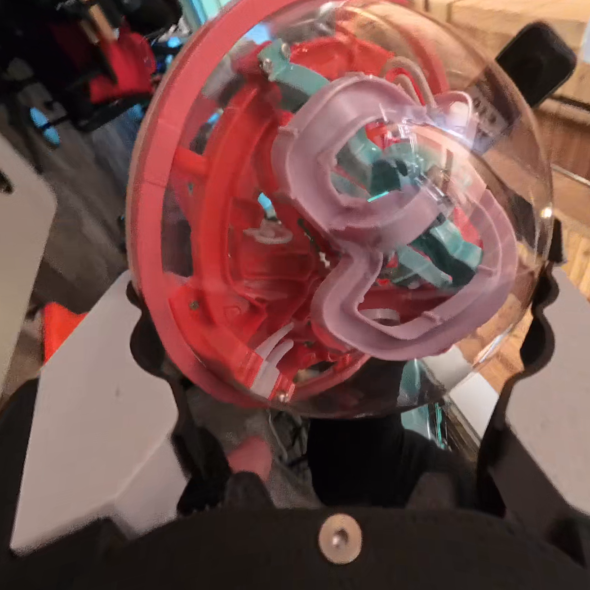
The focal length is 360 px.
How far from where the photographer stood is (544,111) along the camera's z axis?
2.725 m

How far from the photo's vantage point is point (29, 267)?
367 mm

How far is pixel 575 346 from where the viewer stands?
0.078 m

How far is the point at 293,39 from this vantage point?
0.337 ft

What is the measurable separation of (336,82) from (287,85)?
0.049 feet

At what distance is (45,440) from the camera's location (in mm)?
73

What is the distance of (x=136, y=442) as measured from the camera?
71 millimetres

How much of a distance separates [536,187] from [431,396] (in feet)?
0.253

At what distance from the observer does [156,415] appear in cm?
7.5

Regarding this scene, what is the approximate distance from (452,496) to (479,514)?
36.4 centimetres

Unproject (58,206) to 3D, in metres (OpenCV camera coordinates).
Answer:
(-1.230, -0.476, 2.127)

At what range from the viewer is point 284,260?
109 mm

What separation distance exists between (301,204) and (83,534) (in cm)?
7.8

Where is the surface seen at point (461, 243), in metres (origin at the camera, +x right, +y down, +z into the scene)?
(0.049, -0.015, 0.099)

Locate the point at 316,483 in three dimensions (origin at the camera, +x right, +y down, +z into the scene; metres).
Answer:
(0.029, 0.209, 0.407)

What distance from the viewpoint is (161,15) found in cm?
157.7

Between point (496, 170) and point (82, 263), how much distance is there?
89.27 inches
